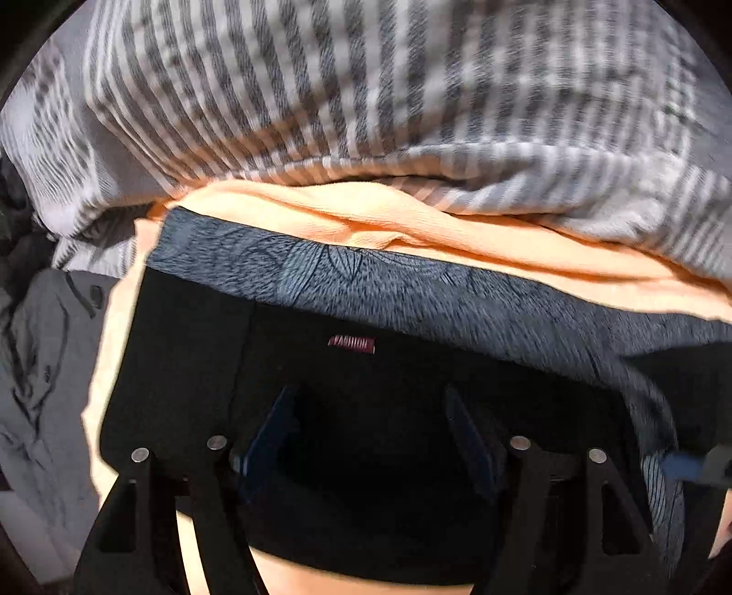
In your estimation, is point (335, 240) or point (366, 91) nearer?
point (366, 91)

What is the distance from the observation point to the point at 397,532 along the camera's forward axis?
0.099 metres

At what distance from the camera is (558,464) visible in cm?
6.1

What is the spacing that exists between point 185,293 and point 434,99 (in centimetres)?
17.0

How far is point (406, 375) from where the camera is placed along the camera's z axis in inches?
4.98

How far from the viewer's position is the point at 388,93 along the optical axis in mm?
103

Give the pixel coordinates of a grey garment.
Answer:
(41,366)

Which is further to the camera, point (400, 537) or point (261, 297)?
point (261, 297)

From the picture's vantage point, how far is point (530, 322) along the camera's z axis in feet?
0.438

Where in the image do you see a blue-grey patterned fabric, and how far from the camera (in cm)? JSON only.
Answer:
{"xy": [320, 279], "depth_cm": 14.4}

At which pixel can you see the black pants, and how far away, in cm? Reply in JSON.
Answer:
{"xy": [192, 348], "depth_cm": 13.4}

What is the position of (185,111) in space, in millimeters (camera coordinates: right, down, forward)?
(-108, -121, 113)

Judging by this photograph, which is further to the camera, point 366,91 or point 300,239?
point 300,239

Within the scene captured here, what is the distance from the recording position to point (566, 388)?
11.9 cm

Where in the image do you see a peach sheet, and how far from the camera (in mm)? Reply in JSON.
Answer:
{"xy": [293, 215], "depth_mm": 150}

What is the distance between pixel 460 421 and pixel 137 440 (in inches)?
6.83

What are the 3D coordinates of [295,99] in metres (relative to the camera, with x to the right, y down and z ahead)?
(-0.035, -0.109, 0.111)

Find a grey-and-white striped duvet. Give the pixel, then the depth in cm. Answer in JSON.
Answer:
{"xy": [320, 82], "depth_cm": 10.1}

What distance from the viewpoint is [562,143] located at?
0.095 metres

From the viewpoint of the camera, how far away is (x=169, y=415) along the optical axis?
12.0 cm

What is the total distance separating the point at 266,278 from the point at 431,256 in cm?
9.0

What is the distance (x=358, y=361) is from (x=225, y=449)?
7.3cm
